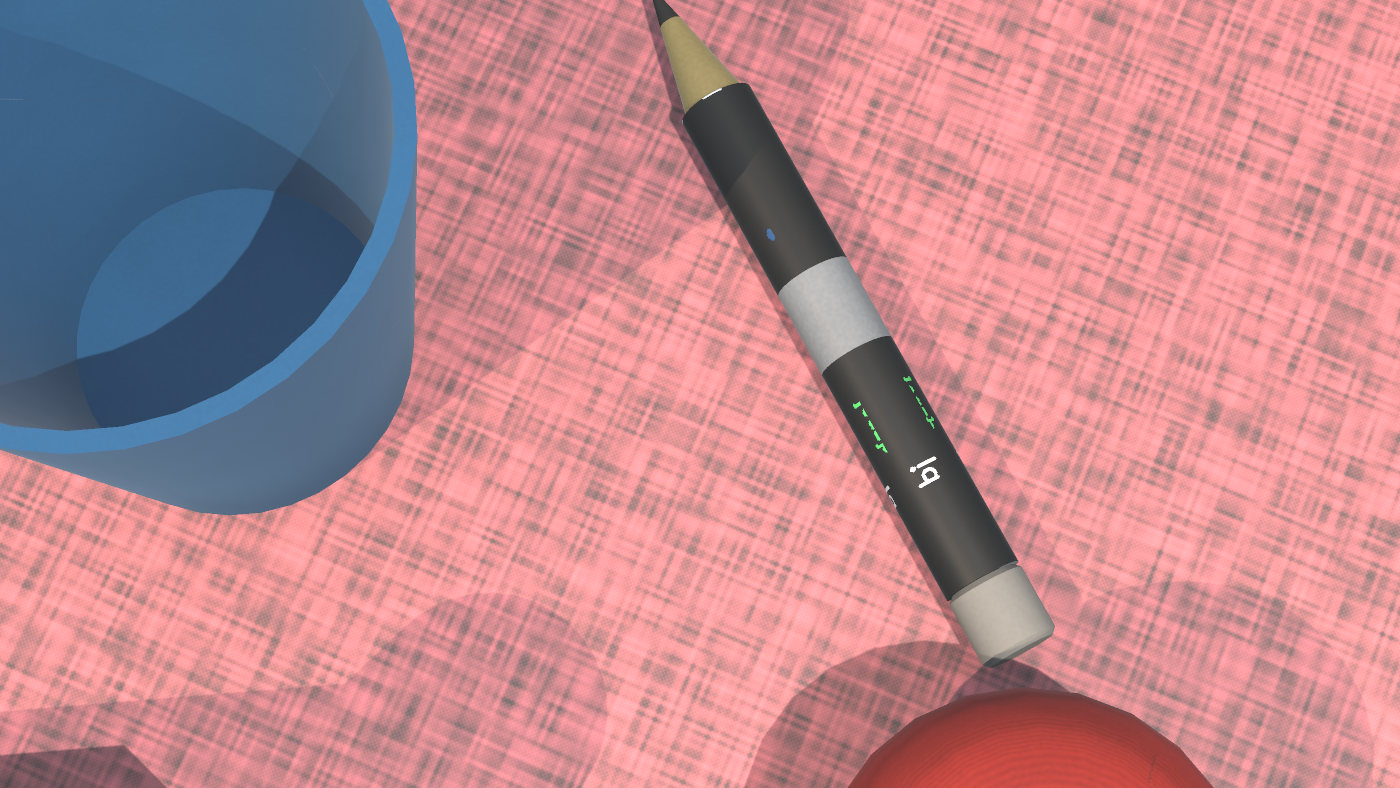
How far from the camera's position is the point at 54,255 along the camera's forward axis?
1.246 ft

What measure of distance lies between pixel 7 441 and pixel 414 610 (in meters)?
0.106

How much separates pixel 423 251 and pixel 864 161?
0.257ft

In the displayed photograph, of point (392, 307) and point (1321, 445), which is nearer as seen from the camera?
point (392, 307)

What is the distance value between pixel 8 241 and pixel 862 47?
150 millimetres

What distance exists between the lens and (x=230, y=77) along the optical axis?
0.363m

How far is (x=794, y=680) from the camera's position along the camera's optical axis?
380 mm

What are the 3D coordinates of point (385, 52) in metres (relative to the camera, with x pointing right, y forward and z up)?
(-0.041, 0.303, 0.045)

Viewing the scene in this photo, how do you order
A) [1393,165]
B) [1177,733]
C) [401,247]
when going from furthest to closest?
[1393,165], [1177,733], [401,247]

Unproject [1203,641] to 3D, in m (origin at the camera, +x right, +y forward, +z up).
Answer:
(0.083, 0.381, -0.041)

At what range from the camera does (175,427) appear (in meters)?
0.290

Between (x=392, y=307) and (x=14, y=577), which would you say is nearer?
(x=392, y=307)

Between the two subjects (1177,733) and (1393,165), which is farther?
(1393,165)

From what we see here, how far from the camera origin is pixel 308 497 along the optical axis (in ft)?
1.274

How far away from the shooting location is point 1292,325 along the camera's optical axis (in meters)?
0.395

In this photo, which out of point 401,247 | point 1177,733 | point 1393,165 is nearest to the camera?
point 401,247

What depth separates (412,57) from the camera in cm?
40.9

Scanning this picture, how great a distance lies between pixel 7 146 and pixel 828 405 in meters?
0.140

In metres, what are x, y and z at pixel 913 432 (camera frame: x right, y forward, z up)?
(0.035, 0.377, -0.006)

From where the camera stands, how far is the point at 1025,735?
326mm

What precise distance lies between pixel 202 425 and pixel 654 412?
0.115 meters

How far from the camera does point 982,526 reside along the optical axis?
37.4 cm

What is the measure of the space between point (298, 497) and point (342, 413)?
0.153ft
